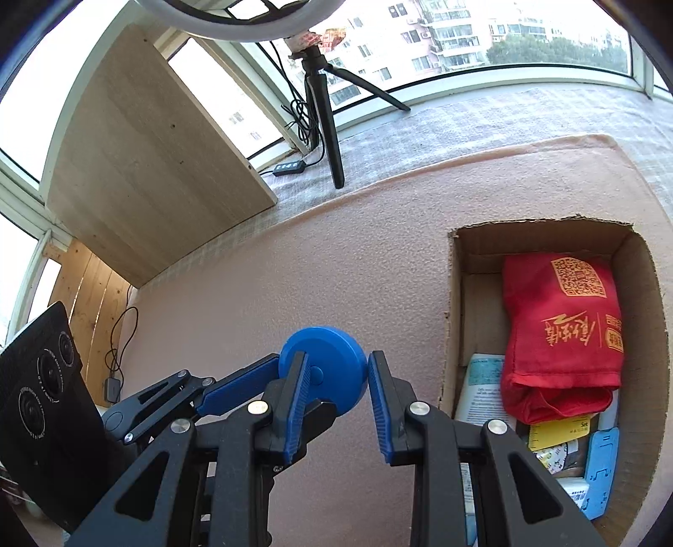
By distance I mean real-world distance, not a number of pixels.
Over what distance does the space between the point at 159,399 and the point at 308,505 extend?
0.179 meters

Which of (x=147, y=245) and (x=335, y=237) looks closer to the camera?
(x=335, y=237)

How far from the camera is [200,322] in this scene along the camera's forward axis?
0.368 metres

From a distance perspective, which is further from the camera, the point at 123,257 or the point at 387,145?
the point at 123,257

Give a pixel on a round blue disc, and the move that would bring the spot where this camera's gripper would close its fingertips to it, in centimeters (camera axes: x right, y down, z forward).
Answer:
(337, 375), offset (-0.1, 0.3, -0.9)

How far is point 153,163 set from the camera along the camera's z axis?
30.4 centimetres

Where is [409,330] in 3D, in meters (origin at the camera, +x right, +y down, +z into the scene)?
(0.062, 0.033, 0.218)

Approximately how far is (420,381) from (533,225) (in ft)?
0.485

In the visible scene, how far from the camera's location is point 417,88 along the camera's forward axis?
1.089 ft

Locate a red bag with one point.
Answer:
(560, 337)

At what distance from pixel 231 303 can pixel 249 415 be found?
29.9 cm

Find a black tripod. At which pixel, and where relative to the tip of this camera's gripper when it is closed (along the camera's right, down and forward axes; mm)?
(328, 126), offset (-13, -246, 152)

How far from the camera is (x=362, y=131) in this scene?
0.370 m

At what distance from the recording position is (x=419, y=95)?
0.329 meters

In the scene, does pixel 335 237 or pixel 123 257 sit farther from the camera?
pixel 123 257

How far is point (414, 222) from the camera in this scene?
0.839 ft

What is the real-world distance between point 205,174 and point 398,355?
0.370 m

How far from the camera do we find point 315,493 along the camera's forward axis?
19.1cm

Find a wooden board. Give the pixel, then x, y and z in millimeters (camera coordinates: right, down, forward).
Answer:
(147, 168), at (-316, -205, 309)

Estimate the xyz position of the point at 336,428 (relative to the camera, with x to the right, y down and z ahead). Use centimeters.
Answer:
(-0.1, 12.3, 21.2)

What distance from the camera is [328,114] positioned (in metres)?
0.272

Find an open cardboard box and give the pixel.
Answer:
[454, 320]
